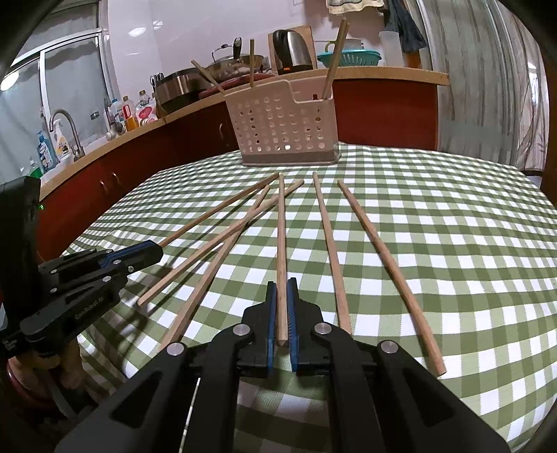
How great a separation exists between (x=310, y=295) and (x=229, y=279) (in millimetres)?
66

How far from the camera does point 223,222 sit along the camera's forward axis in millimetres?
241

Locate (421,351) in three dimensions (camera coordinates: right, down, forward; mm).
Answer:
(80, 66, 89)

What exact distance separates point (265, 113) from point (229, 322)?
0.304 m

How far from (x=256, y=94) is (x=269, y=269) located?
27.7 cm

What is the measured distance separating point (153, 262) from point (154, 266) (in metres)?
0.047

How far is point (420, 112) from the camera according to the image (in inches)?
17.94

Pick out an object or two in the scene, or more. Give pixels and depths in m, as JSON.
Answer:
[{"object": "chopsticks", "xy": [332, 251], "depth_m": 0.165}]

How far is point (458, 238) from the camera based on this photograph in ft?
0.476

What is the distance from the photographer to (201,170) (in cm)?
44.5

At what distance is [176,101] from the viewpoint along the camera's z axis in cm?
83.4

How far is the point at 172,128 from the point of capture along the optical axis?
0.818 meters

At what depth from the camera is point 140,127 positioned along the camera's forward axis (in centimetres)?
68.2

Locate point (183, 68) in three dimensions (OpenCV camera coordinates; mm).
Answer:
(-709, -1222, 1090)

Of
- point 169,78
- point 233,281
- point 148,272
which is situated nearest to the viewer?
point 233,281

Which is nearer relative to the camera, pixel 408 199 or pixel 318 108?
pixel 408 199

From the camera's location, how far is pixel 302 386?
0.093m

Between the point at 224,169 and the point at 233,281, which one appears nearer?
the point at 233,281
